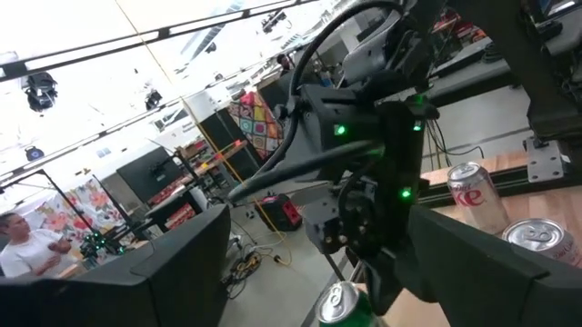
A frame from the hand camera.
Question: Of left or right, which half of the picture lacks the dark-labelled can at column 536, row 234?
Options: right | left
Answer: left

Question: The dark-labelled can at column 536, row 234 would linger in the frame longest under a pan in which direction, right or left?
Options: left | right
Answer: right

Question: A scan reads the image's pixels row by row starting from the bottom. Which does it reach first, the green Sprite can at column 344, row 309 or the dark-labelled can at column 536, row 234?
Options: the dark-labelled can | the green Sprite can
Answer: the green Sprite can

